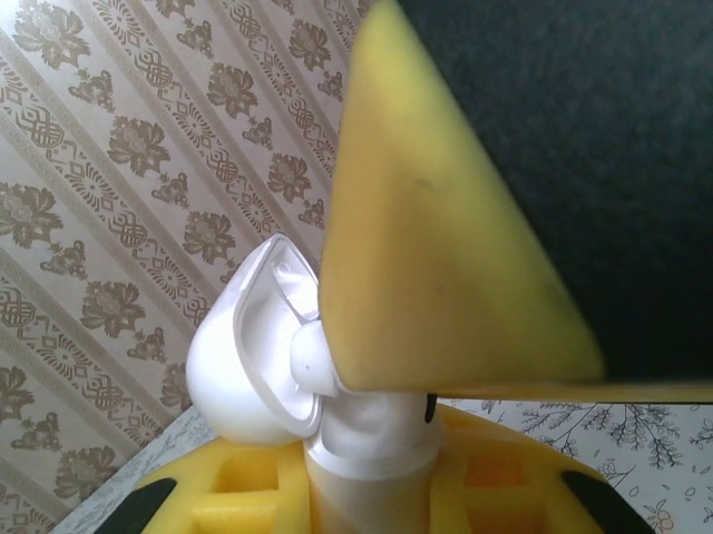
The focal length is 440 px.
Of the two, the point at [316, 261] and the point at [160, 97], which one is farther back?
the point at [316, 261]
When you look at this photo, can you tell me which of the two, the point at [77, 79] or the point at [520, 416], is positioned farther away from the camera that took it?
the point at [77, 79]
Give me the depth of the point at [70, 414].
around 493 millimetres
What is the depth value of the point at [95, 456]?
around 509 millimetres
